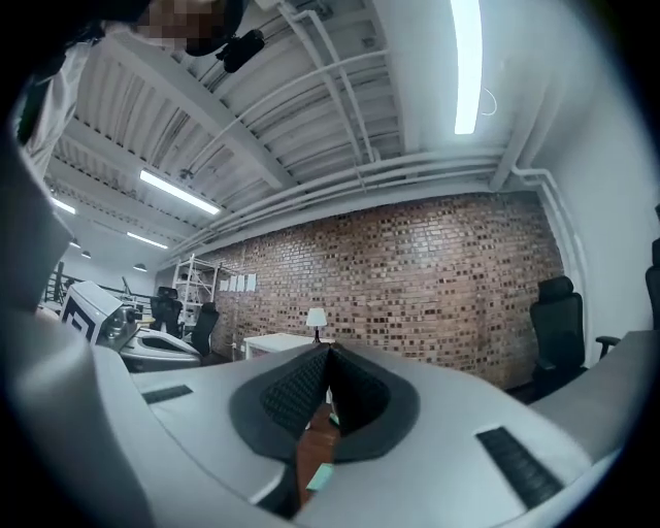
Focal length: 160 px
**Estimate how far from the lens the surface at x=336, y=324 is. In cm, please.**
about 165.0 cm

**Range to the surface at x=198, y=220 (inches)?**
about 112.4 in

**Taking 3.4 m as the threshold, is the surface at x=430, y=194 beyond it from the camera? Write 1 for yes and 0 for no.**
0

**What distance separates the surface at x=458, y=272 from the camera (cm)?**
about 128.8 cm

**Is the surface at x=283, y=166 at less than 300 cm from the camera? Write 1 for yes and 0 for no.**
1

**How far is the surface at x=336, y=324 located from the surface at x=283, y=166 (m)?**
about 2.075 m

